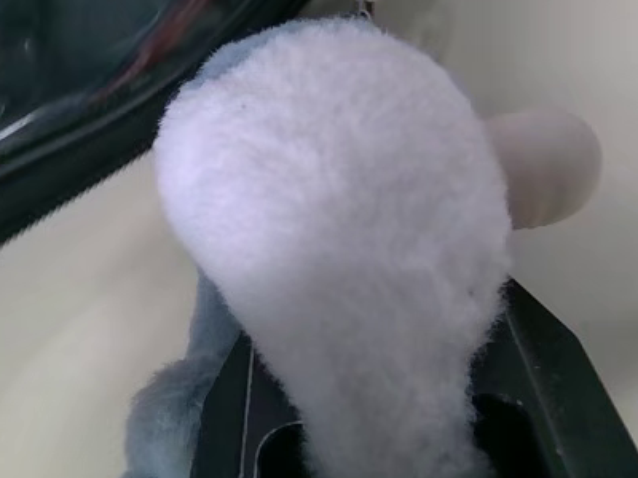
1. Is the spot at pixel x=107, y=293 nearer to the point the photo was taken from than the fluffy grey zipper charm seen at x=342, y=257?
No.
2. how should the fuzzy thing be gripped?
gently, it's soft and squishable
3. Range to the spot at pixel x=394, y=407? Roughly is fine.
Roughly 58 millimetres.
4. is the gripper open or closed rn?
can't tell, fingertips are hidden
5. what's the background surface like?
It's a plain, smooth, cream or off-white surface.
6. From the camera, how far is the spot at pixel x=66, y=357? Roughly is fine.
Somewhere near 133 millimetres.
